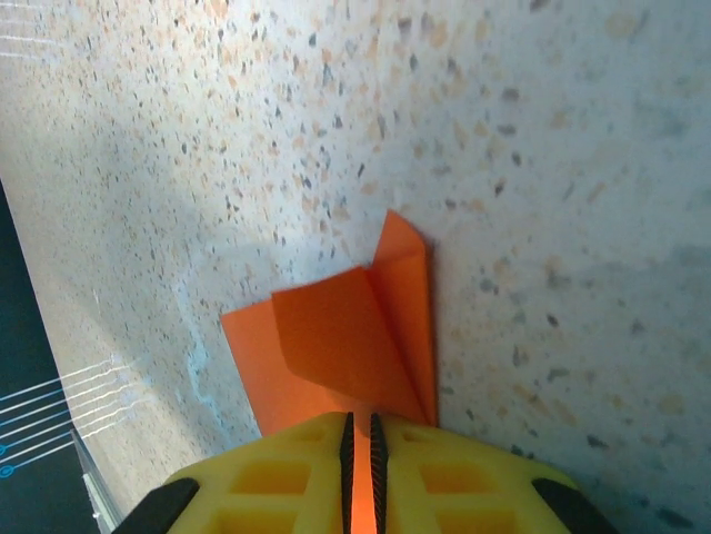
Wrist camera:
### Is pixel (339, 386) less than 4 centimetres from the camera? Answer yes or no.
no

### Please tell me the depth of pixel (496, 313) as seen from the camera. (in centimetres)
6.7 centimetres

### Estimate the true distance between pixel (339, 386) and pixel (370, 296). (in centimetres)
1.9 centimetres

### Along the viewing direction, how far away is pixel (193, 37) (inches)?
4.3 inches

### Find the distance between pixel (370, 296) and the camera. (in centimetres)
8.1 centimetres

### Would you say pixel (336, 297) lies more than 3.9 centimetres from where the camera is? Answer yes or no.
yes

